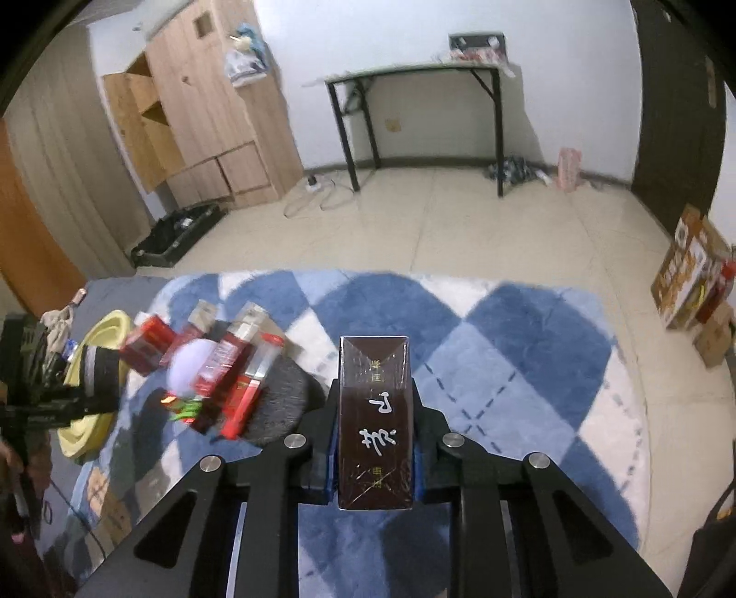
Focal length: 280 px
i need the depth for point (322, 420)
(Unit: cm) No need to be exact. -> 9
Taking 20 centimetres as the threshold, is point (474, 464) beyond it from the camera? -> no
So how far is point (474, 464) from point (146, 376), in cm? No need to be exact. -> 40
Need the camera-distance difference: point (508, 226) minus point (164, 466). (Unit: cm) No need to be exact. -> 83
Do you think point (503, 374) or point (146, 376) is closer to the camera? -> point (503, 374)
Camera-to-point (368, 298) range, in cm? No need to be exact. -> 26
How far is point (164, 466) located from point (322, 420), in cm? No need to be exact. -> 25
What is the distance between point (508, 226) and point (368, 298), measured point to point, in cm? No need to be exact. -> 102
